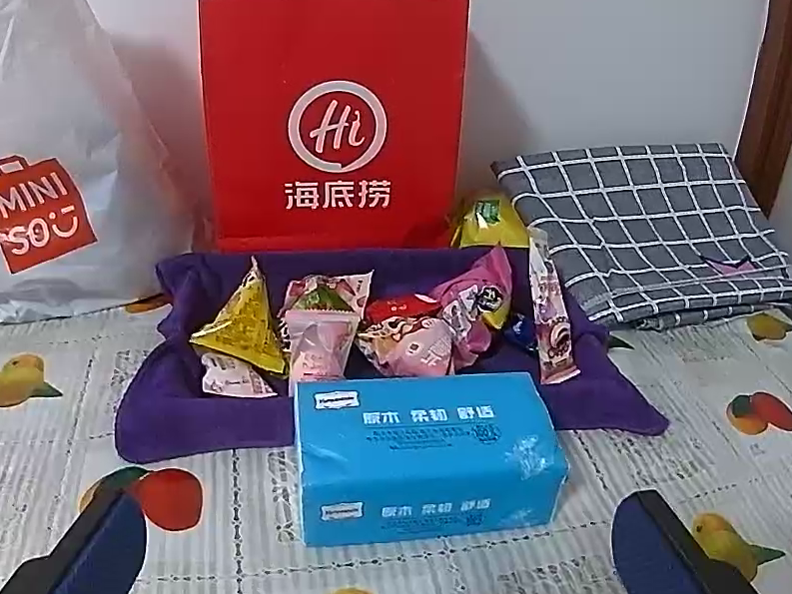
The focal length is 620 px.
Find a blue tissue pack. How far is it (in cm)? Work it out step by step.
Pixel: (419, 454)
Opposite edges: (298, 465), (561, 450)
Apparent size = √((561 - 298)² + (465 - 450)²) = 263 px
Real size ≈ 14.9 cm
Depth = focal length · real size / apparent size = 620 · 14.9 / 263 = 35.1 cm
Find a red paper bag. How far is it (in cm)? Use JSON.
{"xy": [331, 94], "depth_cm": 48.5}
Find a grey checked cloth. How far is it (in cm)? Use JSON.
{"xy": [658, 234], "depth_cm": 61.6}
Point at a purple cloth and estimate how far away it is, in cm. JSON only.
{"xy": [165, 414], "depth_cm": 38.5}
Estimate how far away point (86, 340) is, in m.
0.49
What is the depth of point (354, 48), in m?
0.47
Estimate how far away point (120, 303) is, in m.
0.54
